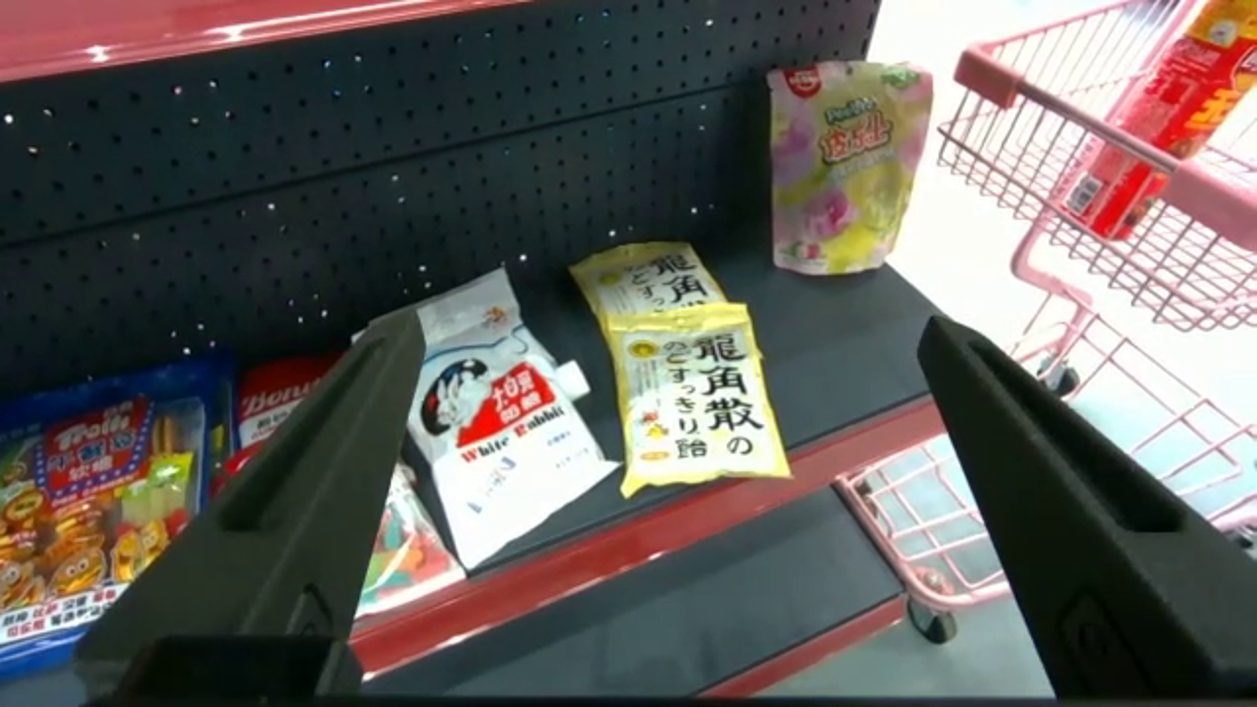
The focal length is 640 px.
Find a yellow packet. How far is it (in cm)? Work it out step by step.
Position in the image: (696, 411)
Endpoints: (620, 405), (764, 389)
Apparent size = √((764 − 620)² + (405 − 389)²) = 145 px
Real size ≈ 12.2 cm
Depth = focal length × real size ÷ apparent size = 640 × 12.2 ÷ 145 = 53.8 cm
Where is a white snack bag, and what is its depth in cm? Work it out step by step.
Position in the image: (507, 444)
Endpoints: (421, 449), (559, 373)
Apparent size = √((559 − 421)² + (449 − 373)²) = 158 px
Real size ≈ 12.3 cm
Depth = focal length × real size ÷ apparent size = 640 × 12.3 ÷ 158 = 49.8 cm
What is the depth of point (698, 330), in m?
0.59
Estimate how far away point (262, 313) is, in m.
0.57
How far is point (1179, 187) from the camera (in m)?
0.44
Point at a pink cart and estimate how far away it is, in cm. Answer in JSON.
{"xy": [1036, 97], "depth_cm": 51.9}
